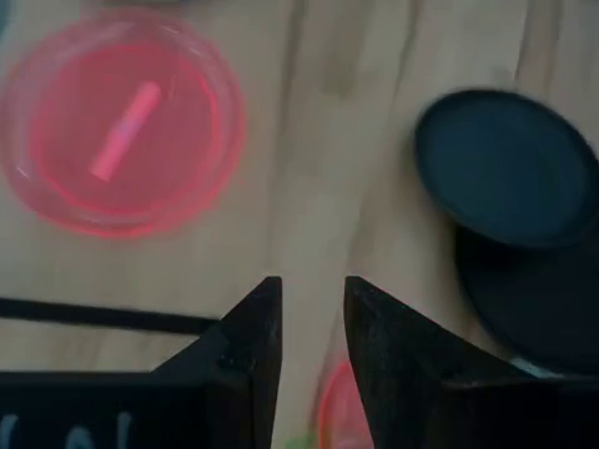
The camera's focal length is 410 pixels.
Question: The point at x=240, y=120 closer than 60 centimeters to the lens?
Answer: yes

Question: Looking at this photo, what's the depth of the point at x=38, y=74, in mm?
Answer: 264 millimeters

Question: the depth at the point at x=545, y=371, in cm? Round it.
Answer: 35 centimeters

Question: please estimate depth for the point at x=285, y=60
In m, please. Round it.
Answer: 0.46 meters

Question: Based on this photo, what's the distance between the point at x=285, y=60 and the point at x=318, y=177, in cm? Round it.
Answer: 14 centimeters

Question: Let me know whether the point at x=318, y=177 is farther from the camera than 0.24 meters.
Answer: yes

